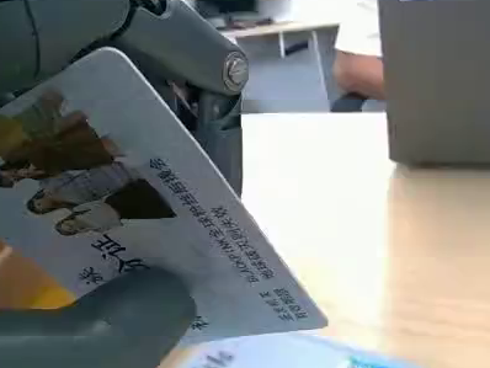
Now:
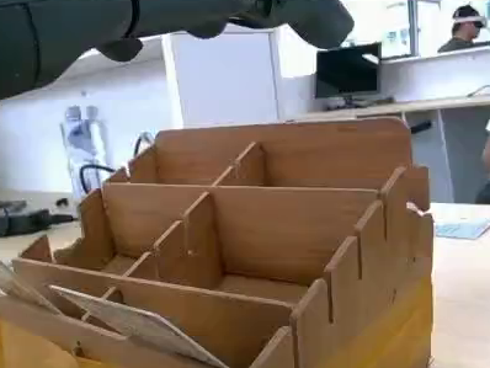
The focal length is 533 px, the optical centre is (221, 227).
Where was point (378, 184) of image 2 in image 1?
hidden
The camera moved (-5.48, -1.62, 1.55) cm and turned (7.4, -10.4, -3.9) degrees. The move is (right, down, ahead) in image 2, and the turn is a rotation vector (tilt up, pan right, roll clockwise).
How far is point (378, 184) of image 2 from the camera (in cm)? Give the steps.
In image 1: hidden, so can't triangulate
Depth ≈ 28.1 cm
